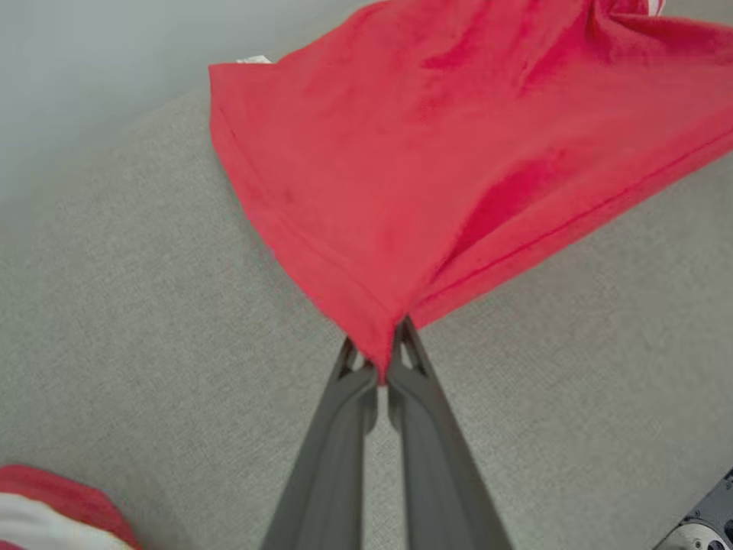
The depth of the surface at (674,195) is 265mm.
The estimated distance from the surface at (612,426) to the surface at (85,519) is 312mm.
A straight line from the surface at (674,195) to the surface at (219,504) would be 372mm long.
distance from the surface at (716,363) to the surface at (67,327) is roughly 443mm
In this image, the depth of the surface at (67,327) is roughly 267mm.
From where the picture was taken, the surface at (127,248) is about 281mm away.
